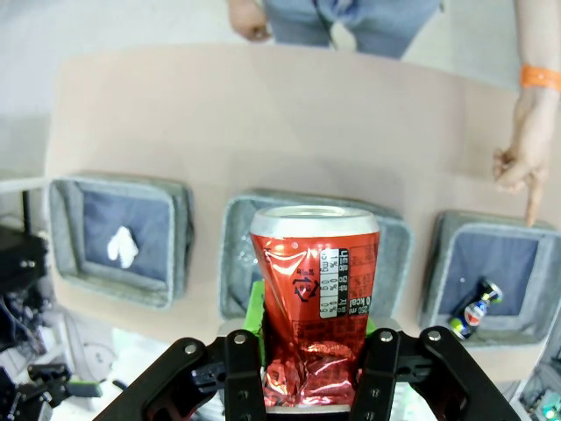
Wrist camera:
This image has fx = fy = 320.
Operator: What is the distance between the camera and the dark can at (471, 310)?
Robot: 48.3 centimetres
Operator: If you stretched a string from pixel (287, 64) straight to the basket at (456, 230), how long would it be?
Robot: 38.0 centimetres
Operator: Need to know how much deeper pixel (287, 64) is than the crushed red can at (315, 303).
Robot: 39.7 centimetres
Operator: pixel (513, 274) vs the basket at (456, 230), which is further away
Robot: pixel (513, 274)
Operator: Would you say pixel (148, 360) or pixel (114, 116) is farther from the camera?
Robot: pixel (148, 360)
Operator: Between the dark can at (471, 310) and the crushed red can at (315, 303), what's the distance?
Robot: 51.9 centimetres
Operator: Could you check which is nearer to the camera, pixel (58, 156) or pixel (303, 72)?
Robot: pixel (303, 72)
